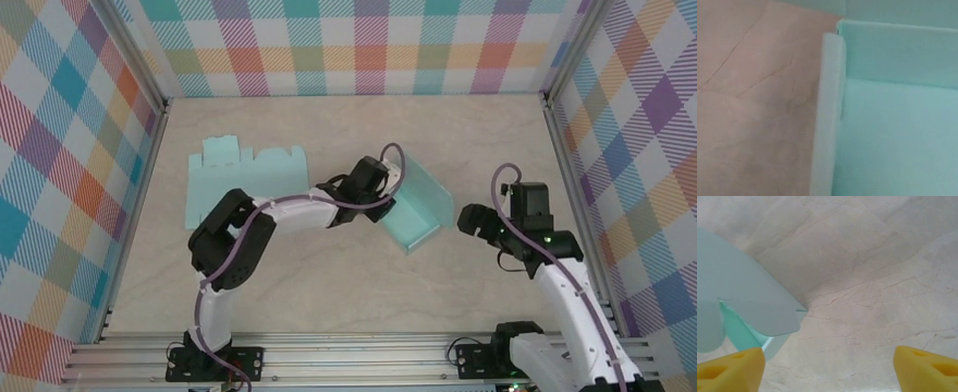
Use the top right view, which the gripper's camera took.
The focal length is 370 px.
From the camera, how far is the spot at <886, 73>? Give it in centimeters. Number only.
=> 14.4
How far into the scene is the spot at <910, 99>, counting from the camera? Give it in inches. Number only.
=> 5.8
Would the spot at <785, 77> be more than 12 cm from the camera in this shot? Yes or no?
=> yes
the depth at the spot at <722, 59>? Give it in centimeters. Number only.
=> 15.7
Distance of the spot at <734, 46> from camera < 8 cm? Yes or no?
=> no
